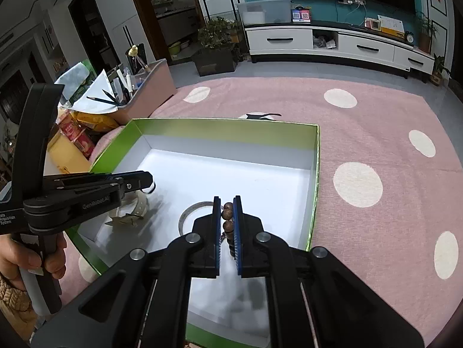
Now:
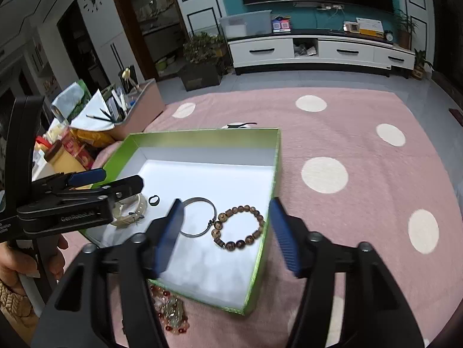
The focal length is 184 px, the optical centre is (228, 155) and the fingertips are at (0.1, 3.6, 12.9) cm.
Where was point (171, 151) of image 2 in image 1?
[181, 142]
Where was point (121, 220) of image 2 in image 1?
[117, 220]
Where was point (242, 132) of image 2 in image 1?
[270, 125]
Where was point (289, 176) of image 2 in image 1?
[321, 183]
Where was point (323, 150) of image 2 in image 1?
[357, 154]
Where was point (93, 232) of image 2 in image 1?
[86, 231]
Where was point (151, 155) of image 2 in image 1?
[156, 144]
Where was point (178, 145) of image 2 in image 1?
[190, 135]
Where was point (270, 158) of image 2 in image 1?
[305, 160]
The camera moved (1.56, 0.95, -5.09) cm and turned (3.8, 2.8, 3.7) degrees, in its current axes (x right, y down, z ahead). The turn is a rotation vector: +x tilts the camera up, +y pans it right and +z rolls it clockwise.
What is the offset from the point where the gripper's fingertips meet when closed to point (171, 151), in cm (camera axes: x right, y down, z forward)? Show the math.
Match in image 1: (181, 142)
Lens distortion: small
With the camera's turn undone = (181, 142) rotated by (-3.8, -2.8, -3.7) degrees = (171, 158)
Disparity in y = 158 - 151 = 7 px, too small to triangulate
Depth by eye ≈ 31.5 cm
Right of the camera ≈ -10.1 cm
Down from the camera ≈ -0.6 cm
Offset = (right, down, depth) - fingertips = (-10.1, -0.6, 31.5) - (0.1, 3.6, 12.9) = (-10.2, -4.2, 18.6) cm
If I closed now, would that point be between the fingertips? no
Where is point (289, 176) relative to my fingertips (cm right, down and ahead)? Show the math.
Match in image 1: (321, 183)
Lens distortion: too large to triangulate
Depth by eye ≈ 25.6 cm
Right of the camera ≈ 9.0 cm
Down from the camera ≈ 3.1 cm
Offset = (right, down, depth) - fingertips = (9.0, 3.1, 25.6) - (0.1, 3.6, 12.9) = (8.9, -0.5, 12.7) cm
If I closed now, would that point be between the fingertips? no
